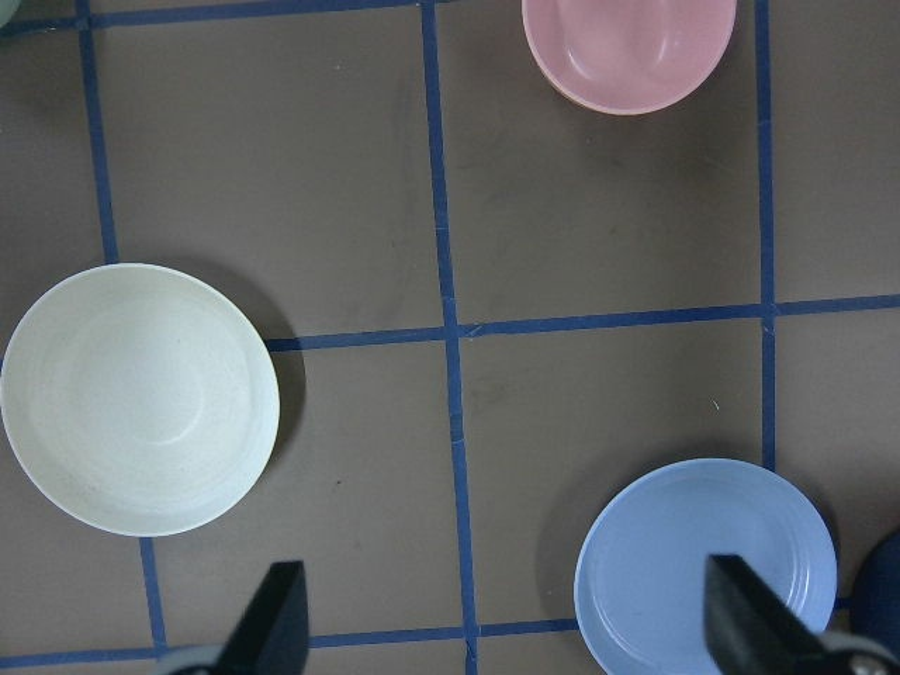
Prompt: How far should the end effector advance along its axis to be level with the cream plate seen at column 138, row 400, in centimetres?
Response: Roughly 32.9 centimetres ahead of the tips.

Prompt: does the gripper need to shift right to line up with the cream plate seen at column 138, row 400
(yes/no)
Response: no

